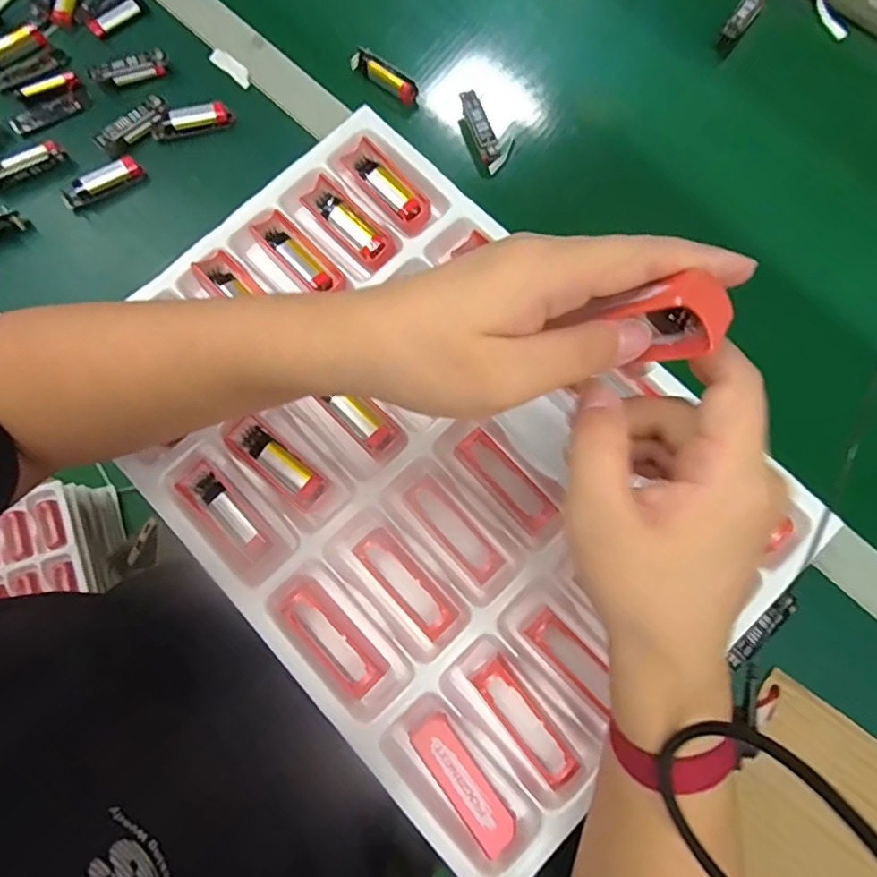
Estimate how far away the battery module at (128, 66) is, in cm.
49.8
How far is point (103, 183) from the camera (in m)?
0.466
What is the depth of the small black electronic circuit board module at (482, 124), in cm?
48.4
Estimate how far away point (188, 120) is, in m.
0.479
